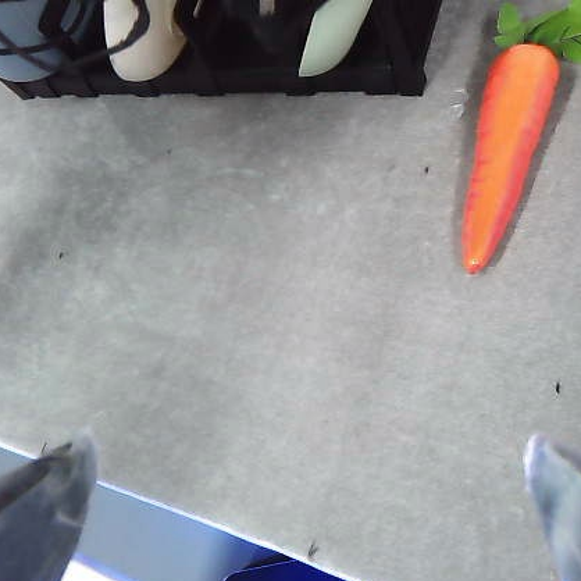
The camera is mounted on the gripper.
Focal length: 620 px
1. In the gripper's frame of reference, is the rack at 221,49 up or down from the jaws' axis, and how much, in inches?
up by 3.9 inches
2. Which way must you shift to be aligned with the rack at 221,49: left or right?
left
